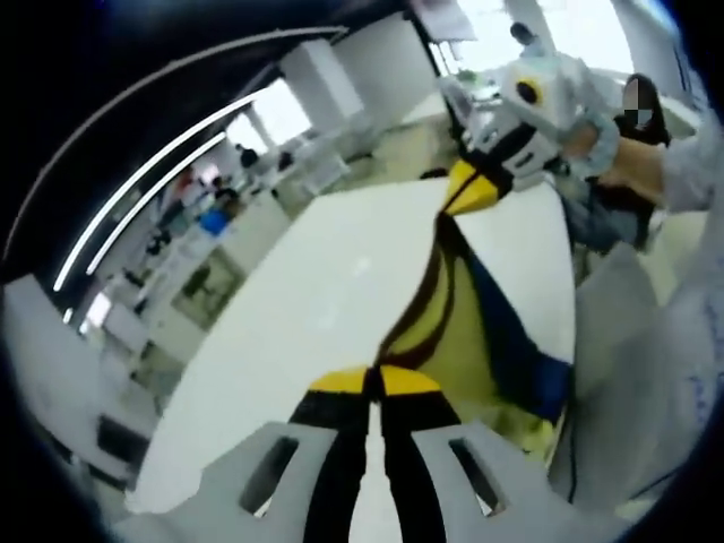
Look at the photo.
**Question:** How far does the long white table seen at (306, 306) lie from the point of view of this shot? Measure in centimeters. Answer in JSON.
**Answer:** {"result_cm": 70.9}

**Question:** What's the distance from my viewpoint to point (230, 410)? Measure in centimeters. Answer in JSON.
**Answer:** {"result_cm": 52.2}

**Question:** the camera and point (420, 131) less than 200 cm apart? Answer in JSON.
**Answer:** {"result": false}

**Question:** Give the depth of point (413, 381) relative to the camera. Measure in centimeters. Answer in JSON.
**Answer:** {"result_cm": 9.0}

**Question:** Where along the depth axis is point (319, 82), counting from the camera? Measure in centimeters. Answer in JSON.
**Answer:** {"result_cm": 324.6}

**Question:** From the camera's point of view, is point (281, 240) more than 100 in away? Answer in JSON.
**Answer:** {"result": false}

